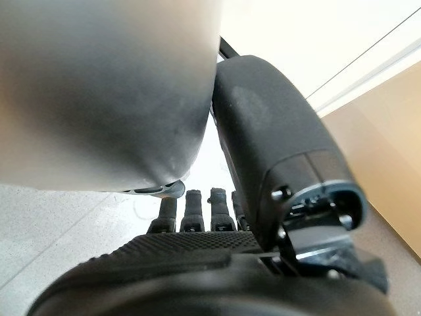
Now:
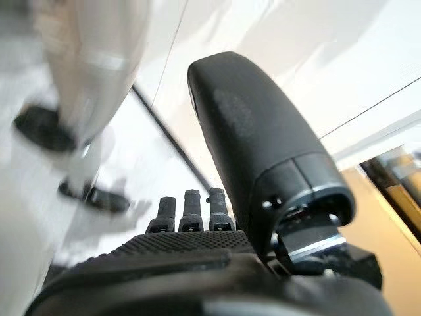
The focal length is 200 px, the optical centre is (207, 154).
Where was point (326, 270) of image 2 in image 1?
on the gripper
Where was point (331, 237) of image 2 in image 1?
on the gripper
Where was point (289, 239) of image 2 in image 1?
on the gripper
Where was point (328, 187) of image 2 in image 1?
on the gripper
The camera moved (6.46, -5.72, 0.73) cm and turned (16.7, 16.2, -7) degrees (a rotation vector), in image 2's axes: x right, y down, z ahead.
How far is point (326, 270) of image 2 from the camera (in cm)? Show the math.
Match in image 1: it moves with the camera, so can't triangulate
Depth by eye ≈ 4.7 cm
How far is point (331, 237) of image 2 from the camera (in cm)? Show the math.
Match in image 1: it moves with the camera, so can't triangulate
Depth by eye ≈ 4.7 cm
